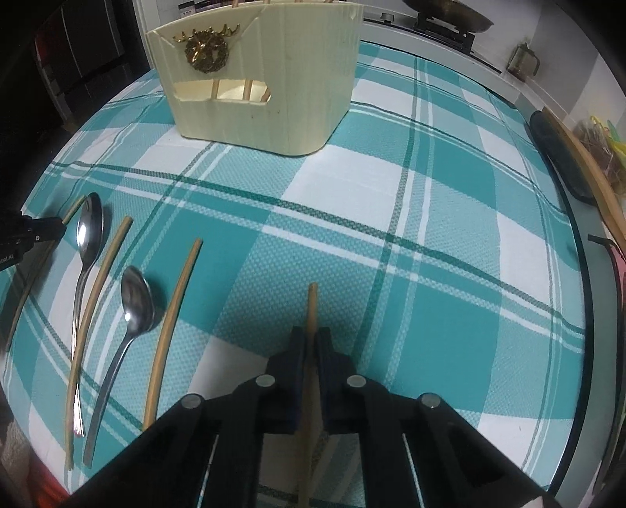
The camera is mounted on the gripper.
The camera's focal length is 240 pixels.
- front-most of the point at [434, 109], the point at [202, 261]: the point at [202, 261]
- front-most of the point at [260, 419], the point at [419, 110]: the point at [260, 419]
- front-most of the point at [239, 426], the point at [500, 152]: the point at [239, 426]
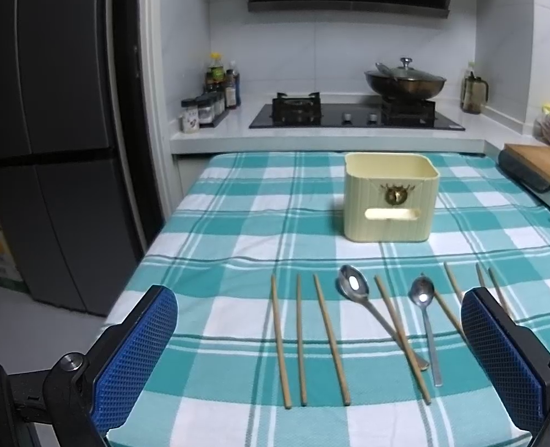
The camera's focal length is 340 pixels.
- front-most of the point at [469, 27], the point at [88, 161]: the point at [88, 161]
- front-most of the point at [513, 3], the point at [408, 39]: the point at [513, 3]
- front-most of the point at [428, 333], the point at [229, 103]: the point at [428, 333]
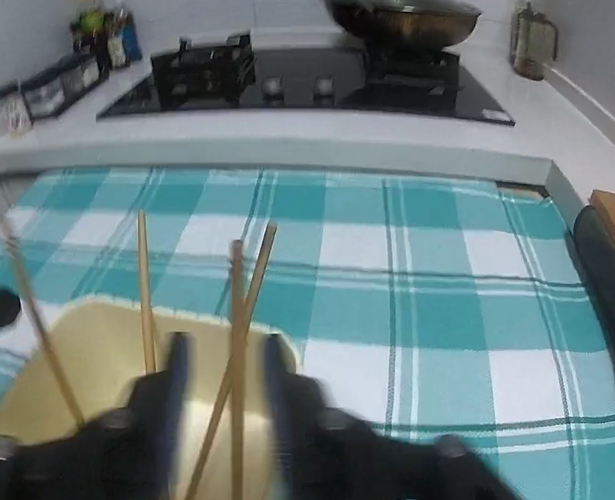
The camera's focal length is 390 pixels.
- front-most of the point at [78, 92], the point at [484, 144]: the point at [484, 144]
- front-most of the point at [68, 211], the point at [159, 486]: the point at [159, 486]
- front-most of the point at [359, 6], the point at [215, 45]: the point at [359, 6]
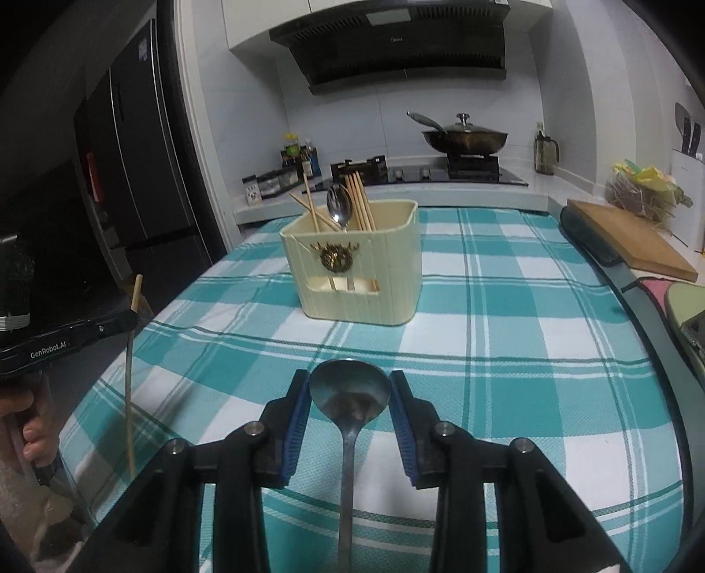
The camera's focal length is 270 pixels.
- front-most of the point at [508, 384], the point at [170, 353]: the point at [508, 384]
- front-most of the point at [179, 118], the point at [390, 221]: the point at [390, 221]
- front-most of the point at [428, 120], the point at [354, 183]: the point at [354, 183]
